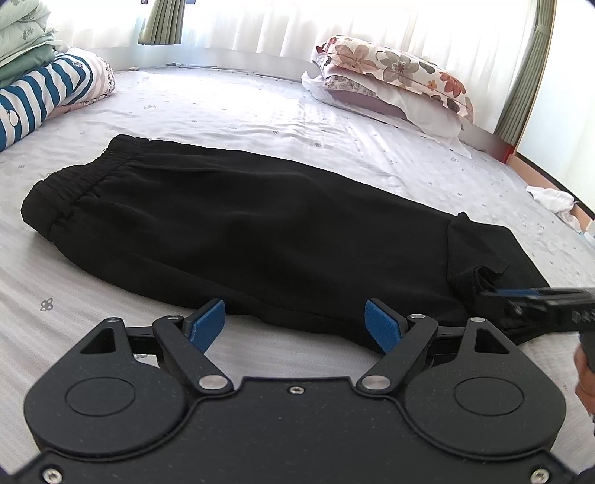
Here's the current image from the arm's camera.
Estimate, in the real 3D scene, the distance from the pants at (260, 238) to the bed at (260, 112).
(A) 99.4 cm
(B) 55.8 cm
B
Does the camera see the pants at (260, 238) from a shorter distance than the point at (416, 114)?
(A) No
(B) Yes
B
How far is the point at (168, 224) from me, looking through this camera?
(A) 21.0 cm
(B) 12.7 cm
A
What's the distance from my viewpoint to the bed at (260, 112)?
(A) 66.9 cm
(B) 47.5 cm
A
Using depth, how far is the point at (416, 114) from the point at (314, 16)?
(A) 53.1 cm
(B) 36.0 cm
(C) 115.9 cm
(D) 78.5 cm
D
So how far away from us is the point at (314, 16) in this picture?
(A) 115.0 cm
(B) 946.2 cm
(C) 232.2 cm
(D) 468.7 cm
A
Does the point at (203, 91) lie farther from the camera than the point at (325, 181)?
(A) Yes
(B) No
A
